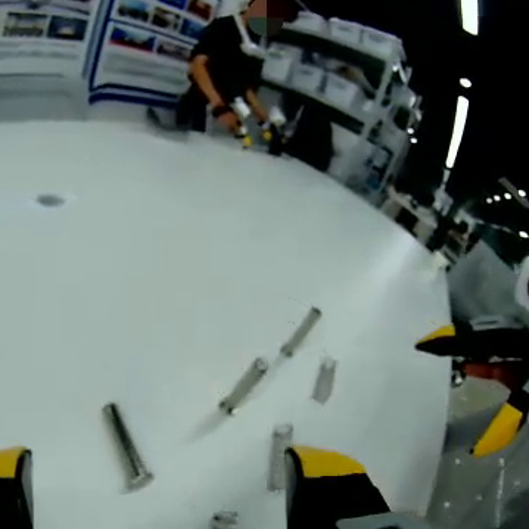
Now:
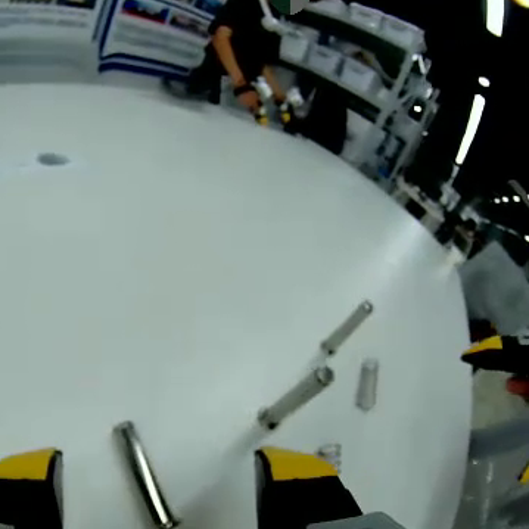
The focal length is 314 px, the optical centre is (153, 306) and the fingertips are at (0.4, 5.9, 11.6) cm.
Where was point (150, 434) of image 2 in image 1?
[131, 412]
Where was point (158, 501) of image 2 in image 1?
[135, 458]
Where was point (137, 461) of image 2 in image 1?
[120, 430]
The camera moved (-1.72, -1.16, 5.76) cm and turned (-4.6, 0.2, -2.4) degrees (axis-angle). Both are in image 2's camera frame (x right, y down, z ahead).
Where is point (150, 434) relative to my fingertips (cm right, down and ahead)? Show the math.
Match in image 1: (131, 412)
Lens distortion: small
Without the rotation = (131, 412) rotated by (4.6, -0.2, 2.4) degrees = (127, 384)
Disparity in y = 384 - 434 = -50 px
Pixels from centre = 384 - 306 = 78 px
Depth = (focal length · move down - pixels from centre · move ahead) / disparity = (314 · (-1.16) - 78 · 5.76) / (-50) = (-364.24 - 449.28) / (-50) = -813.52 / (-50) = 16.3 cm
Right of the camera ≈ -0.2 cm
Down from the camera ≈ 7.1 cm
From the fingertips = (right, down, depth) - fingertips = (-0.2, 7.1, 16.3) - (0.4, 5.9, 11.6) = (-0.6, 1.2, 4.7) cm
Would the fingertips close on that exact spot? no
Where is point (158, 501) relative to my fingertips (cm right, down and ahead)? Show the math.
Match in image 1: (135, 458)
Lens distortion: too large to triangulate
Depth ≈ 12.2 cm
Right of the camera ≈ 0.2 cm
Down from the camera ≈ 8.8 cm
From the fingertips = (right, down, depth) - fingertips = (0.2, 8.8, 12.2) - (0.4, 5.9, 11.6) = (-0.2, 2.9, 0.6) cm
Would the fingertips close on that exact spot? no
